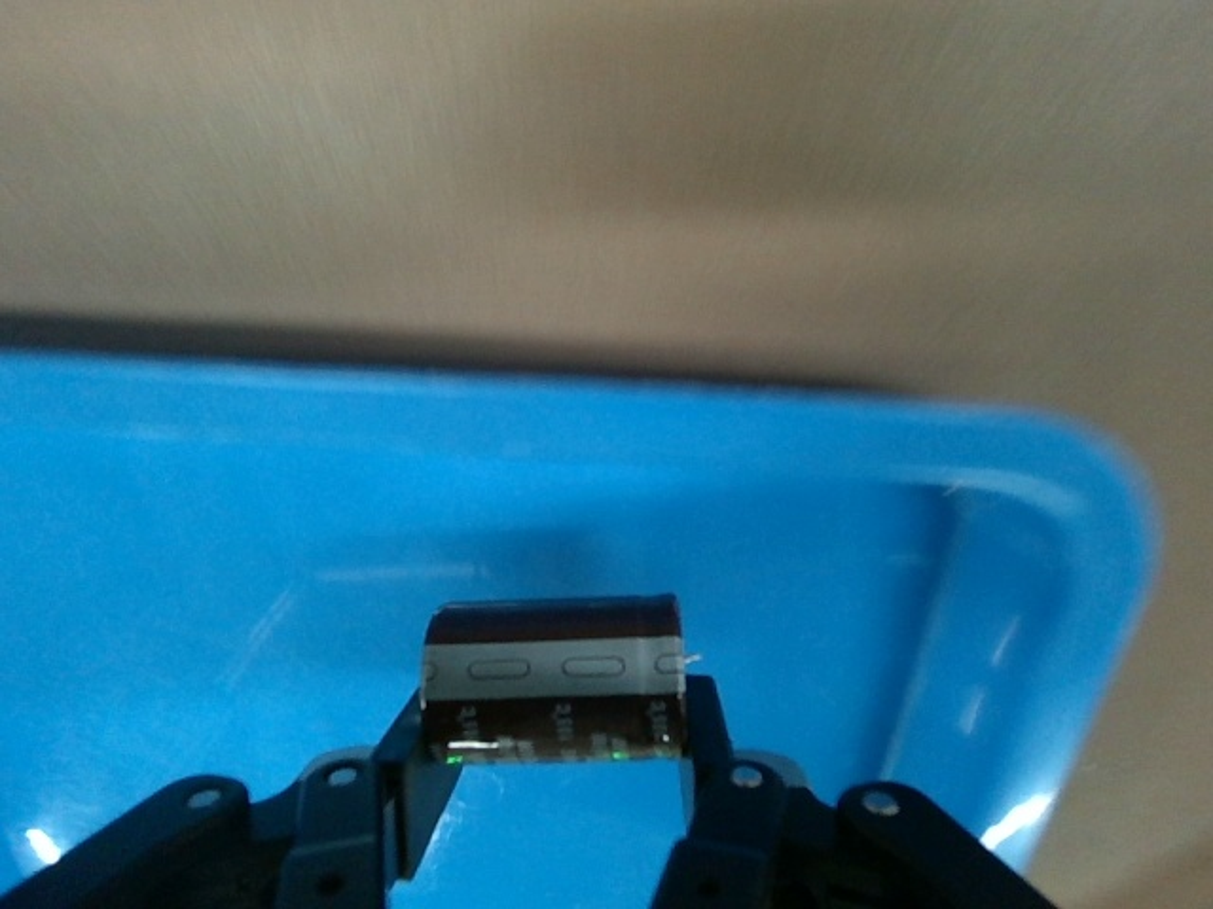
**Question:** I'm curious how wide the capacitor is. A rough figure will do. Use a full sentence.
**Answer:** Side to side, the width of the capacitor is about 0.03 m.

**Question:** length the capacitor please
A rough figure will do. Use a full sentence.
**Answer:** The length of the capacitor is about 0.05 m.

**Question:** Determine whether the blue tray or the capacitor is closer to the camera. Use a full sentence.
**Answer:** Comparing the blue tray and the capacitor, the smaller distance from the camera belongs to the capacitor.

